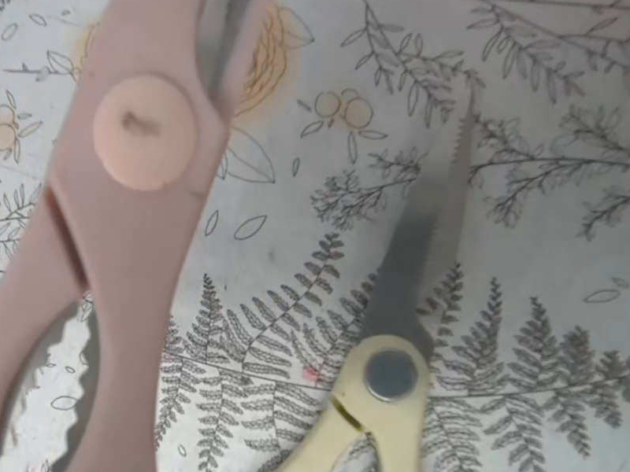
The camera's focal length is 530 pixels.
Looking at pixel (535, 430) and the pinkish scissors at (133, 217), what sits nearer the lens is the pinkish scissors at (133, 217).
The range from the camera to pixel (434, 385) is 7.4 inches.
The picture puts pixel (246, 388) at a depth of 7.2 inches.
